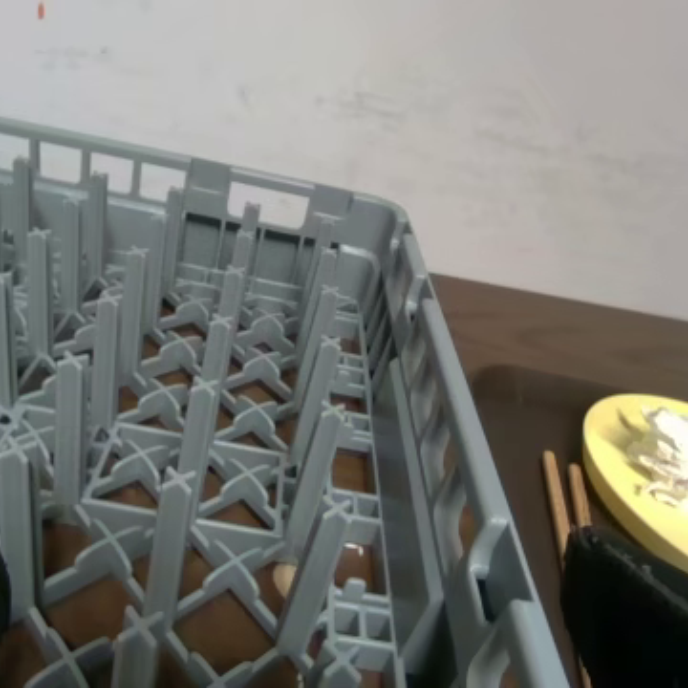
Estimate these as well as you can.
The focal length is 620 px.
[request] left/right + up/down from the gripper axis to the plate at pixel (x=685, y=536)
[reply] To center the plate at pixel (x=685, y=536) on the tool axis, the gripper moves 9 in to the right and 7 in down.
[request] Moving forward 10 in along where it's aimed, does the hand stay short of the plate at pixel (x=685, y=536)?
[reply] nope
